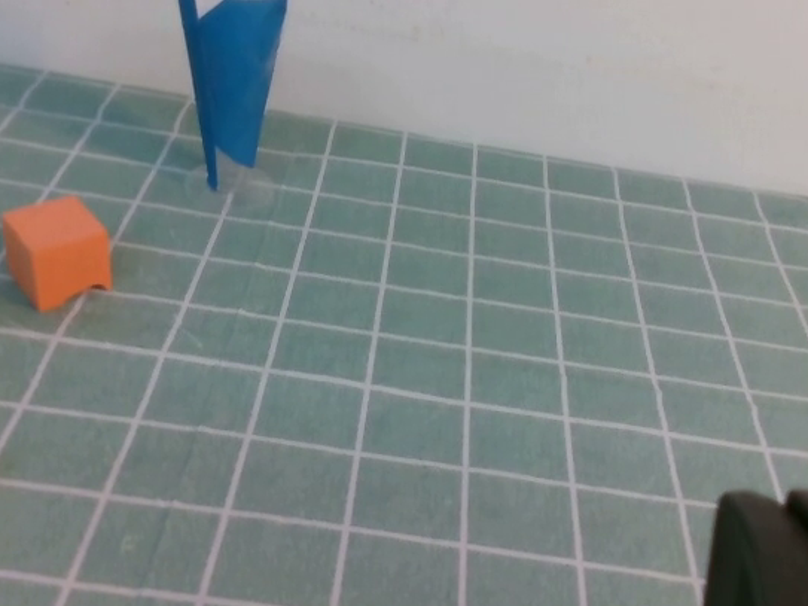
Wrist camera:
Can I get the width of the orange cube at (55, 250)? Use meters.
~0.049 meters
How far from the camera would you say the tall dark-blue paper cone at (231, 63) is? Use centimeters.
~48.4 centimeters
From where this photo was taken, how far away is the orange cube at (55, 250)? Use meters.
~0.427 meters
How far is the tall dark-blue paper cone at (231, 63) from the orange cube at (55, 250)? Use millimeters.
~139 millimeters
